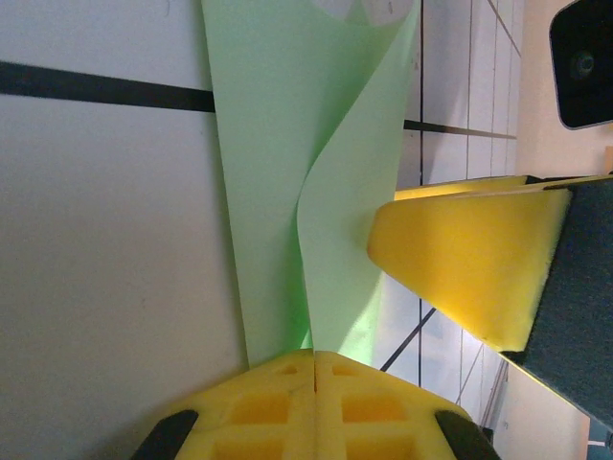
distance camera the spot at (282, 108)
Approximately 90 millimetres.
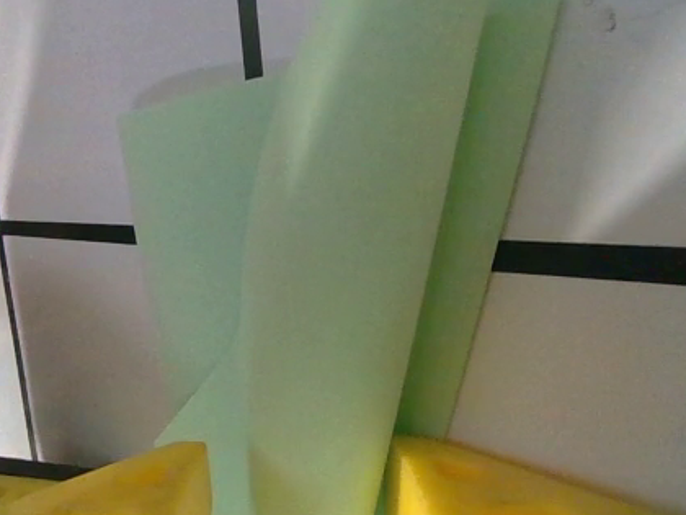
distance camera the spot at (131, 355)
Approximately 134 millimetres.
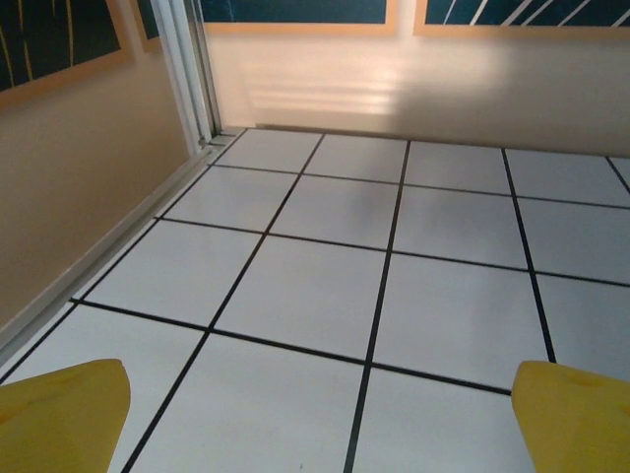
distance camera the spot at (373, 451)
Approximately 182 millimetres.
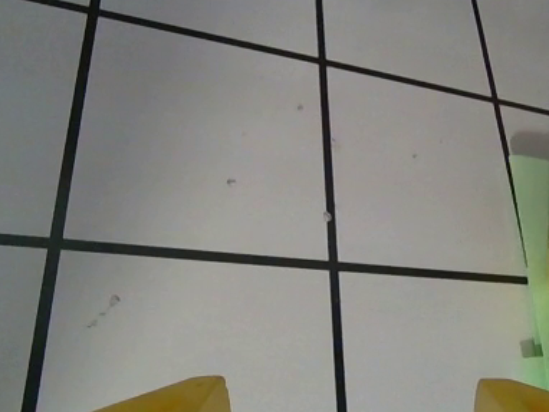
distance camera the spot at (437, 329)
Approximately 225 millimetres.
